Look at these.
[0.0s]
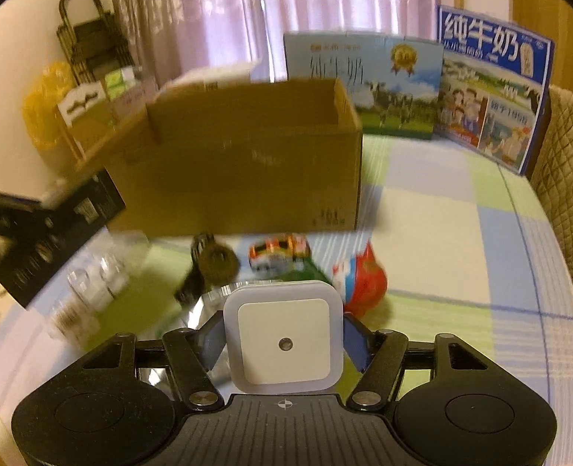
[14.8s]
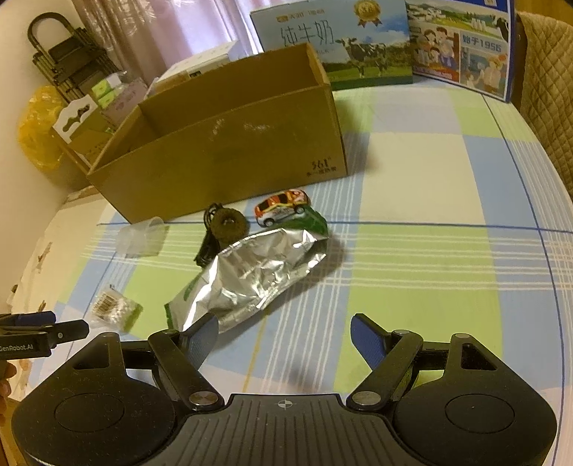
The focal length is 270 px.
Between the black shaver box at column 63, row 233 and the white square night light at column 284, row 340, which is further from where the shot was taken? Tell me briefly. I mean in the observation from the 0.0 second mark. The black shaver box is more distant.
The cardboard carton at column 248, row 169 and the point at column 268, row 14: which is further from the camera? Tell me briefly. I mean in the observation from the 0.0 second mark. The point at column 268, row 14.
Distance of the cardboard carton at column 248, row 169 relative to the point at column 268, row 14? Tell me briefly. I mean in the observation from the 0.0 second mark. The distance is about 130.3 cm.
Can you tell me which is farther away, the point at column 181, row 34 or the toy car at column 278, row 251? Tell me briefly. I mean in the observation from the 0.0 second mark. The point at column 181, row 34 lies farther out.
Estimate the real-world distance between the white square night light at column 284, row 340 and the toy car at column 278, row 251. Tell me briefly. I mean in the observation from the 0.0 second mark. Roughly 16.7 cm.
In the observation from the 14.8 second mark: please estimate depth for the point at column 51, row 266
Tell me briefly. Roughly 95.2 cm.
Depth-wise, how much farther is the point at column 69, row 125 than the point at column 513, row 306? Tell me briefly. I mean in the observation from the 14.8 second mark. My estimate is 85.9 cm.
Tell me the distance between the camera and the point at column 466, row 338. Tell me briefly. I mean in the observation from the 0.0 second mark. About 20.5 cm from the camera.
